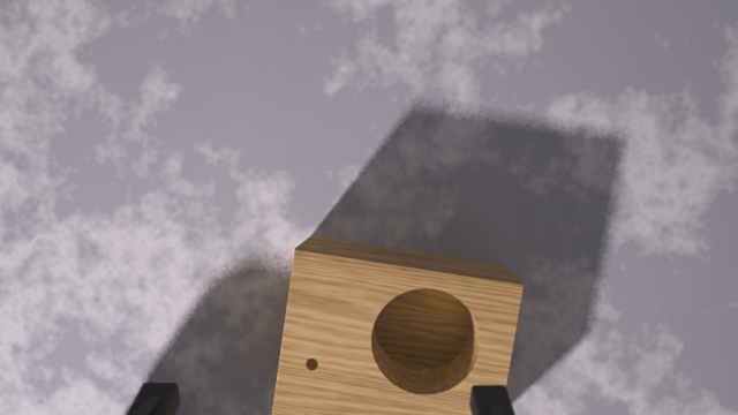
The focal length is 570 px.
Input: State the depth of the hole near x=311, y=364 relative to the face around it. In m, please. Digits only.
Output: 0.004
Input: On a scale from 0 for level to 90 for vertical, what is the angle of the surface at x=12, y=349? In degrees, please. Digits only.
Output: 0
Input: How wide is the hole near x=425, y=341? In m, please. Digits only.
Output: 0.047
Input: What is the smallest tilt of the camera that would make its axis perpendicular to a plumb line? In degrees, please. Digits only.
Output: 85
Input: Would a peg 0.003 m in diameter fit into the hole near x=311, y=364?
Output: Yes
